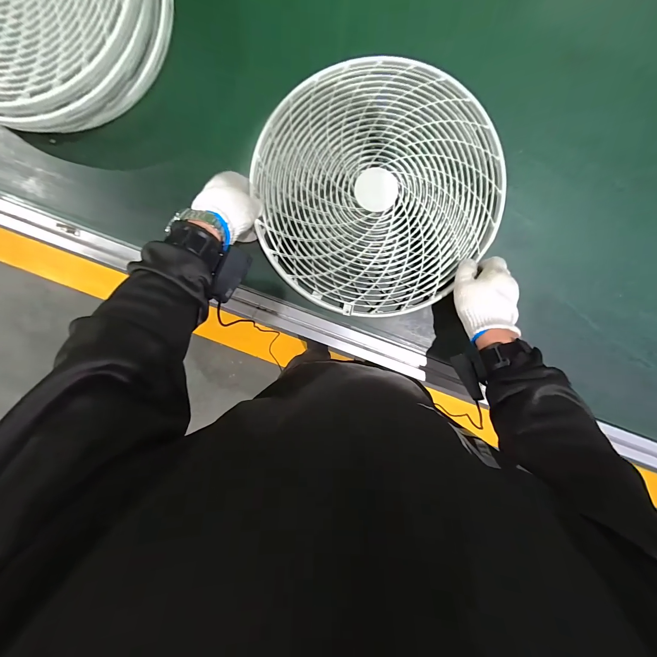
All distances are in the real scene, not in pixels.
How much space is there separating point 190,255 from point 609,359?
27.16 inches

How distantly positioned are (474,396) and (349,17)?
704mm

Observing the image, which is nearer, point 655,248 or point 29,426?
point 29,426

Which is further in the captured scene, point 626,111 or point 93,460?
point 626,111

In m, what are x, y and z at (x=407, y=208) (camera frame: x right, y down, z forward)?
(0.129, -0.196, 0.482)

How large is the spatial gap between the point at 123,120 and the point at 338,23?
1.398 ft

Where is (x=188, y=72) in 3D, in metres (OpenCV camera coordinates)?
(-0.241, -0.441, 0.508)

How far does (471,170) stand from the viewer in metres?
0.474

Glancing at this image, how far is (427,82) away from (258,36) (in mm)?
310

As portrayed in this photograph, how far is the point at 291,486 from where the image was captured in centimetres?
21.9

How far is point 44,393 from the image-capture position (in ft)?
0.709

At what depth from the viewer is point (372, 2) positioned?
54.0cm

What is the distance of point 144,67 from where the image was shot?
46.8 cm

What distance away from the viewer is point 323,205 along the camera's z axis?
1.596 feet

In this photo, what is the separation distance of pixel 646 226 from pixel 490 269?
0.275m

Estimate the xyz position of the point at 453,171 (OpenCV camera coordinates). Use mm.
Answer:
(201, -254, 475)

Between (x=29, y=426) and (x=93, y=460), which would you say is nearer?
(x=93, y=460)

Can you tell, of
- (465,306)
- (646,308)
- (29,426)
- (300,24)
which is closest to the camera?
(29,426)

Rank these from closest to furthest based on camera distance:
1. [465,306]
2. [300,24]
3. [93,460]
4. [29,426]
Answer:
[93,460]
[29,426]
[465,306]
[300,24]

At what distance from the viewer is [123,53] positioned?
0.430m

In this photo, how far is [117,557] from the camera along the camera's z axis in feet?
0.479

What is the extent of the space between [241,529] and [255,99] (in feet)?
2.228

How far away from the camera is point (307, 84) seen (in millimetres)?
473
